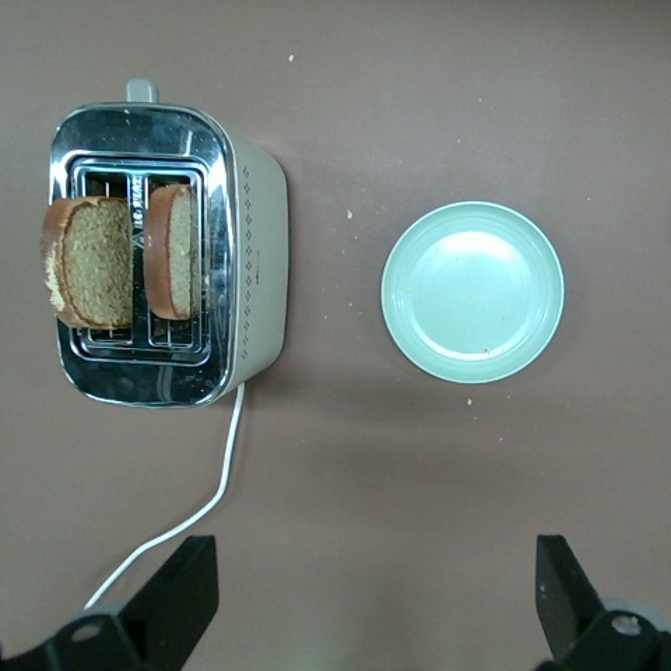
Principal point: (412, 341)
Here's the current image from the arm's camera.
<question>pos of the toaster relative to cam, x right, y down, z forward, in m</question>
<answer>(-0.215, -0.153, 0.422)</answer>
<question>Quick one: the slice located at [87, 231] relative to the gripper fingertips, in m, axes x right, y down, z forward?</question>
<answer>(-0.241, -0.147, 0.250)</answer>
